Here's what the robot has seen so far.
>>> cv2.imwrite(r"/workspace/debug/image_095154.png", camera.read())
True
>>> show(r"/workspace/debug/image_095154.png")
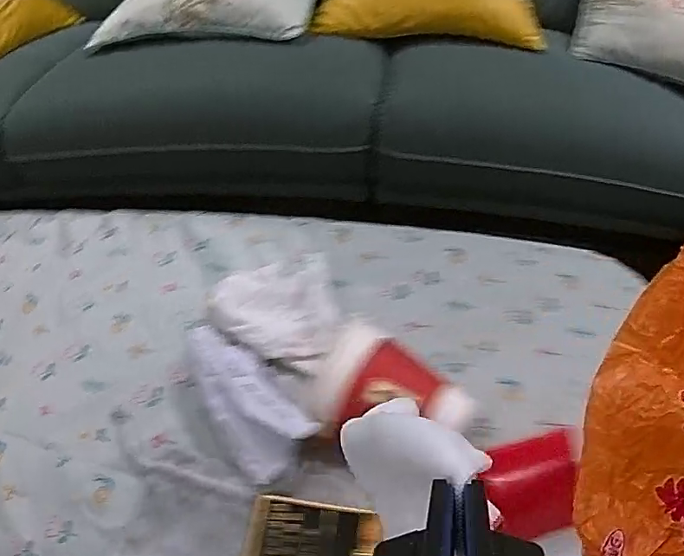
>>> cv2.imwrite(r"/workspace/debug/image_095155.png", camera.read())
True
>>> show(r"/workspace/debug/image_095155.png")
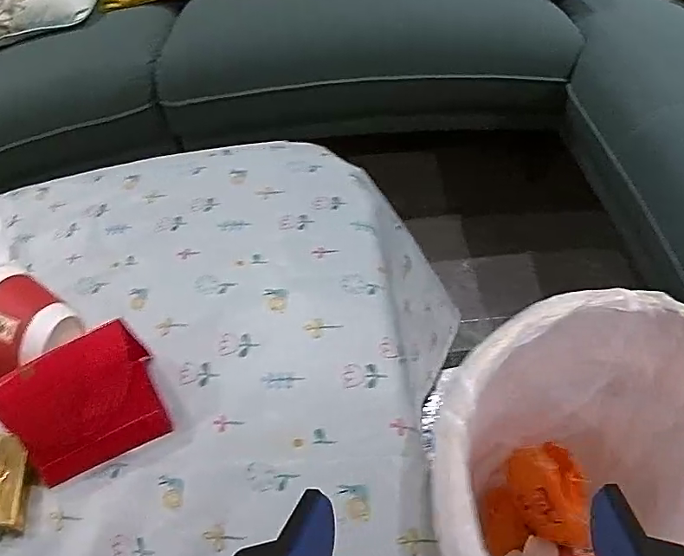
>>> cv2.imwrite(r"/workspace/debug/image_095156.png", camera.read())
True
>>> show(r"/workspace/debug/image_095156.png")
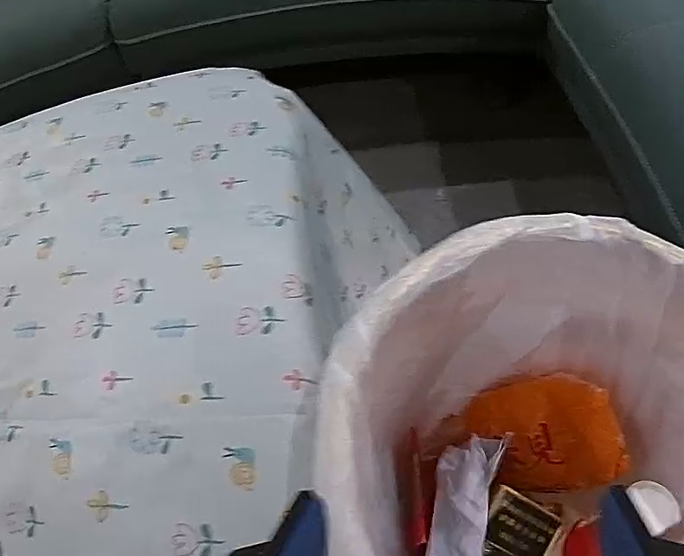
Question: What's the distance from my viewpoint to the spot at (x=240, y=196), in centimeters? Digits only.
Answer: 31.1

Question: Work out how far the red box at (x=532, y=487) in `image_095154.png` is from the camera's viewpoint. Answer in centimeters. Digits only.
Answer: 24.5

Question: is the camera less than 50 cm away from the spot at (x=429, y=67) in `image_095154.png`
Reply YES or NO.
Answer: NO.

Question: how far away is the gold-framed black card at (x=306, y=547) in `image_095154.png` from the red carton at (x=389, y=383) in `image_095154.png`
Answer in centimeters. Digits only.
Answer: 10.3

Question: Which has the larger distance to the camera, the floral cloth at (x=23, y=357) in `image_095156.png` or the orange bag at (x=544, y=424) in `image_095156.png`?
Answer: orange bag

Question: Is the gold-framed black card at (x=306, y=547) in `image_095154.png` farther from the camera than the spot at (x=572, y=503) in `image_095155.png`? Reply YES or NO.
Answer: NO.

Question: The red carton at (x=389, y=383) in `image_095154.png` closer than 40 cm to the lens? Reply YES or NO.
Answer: YES.

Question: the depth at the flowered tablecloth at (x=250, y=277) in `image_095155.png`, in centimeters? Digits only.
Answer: 34.8

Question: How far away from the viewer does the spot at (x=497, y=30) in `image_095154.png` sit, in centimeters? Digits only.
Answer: 88.3

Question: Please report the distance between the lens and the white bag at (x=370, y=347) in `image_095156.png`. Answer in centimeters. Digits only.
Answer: 21.5

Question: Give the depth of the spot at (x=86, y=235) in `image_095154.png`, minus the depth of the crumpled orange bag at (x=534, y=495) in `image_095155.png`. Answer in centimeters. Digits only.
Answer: 9.3

